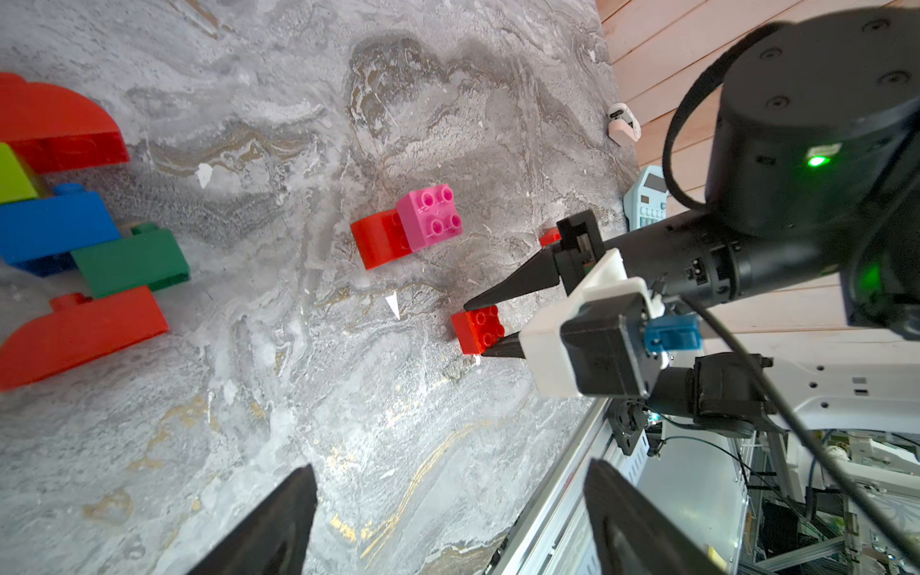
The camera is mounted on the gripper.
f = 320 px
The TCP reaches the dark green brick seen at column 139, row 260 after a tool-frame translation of 5 inches to the left, 2 inches up and 2 inches forward.
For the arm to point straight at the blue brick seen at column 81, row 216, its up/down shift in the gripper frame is 2 inches up.
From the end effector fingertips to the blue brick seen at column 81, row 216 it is 7 inches.
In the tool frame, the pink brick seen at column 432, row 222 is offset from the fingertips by 0 inches to the left, 1 inch up and 5 inches forward.
